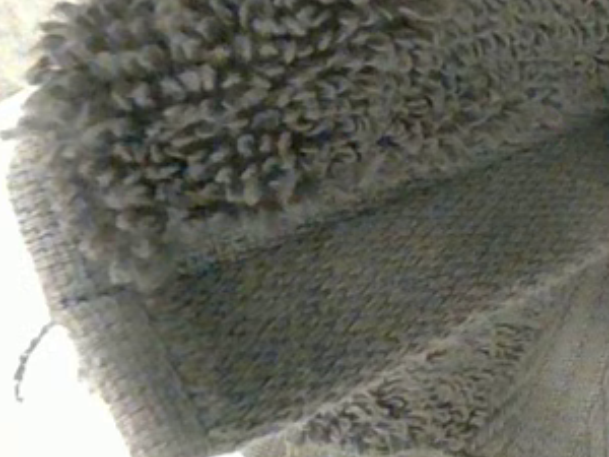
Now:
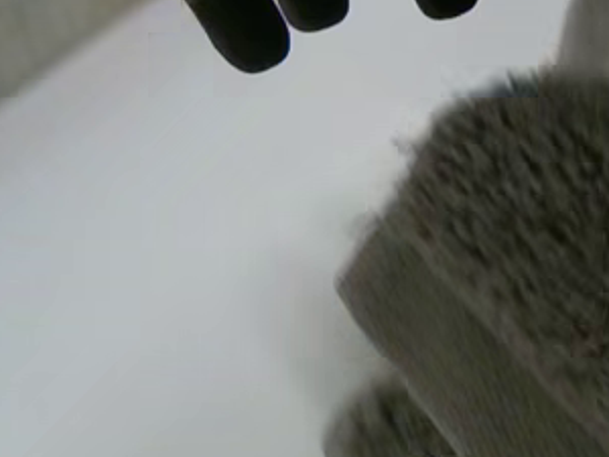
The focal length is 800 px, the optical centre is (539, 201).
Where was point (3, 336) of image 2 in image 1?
out of view
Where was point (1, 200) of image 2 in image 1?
out of view
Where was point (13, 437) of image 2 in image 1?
out of view
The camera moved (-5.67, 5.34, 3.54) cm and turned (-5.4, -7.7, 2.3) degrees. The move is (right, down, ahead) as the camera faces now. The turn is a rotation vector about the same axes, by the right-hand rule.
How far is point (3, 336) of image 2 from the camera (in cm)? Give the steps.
Same point in image 1: out of view, so can't triangulate
Depth ≈ 35.9 cm
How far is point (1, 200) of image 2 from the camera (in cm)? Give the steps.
Same point in image 1: out of view, so can't triangulate
Depth ≈ 44.9 cm
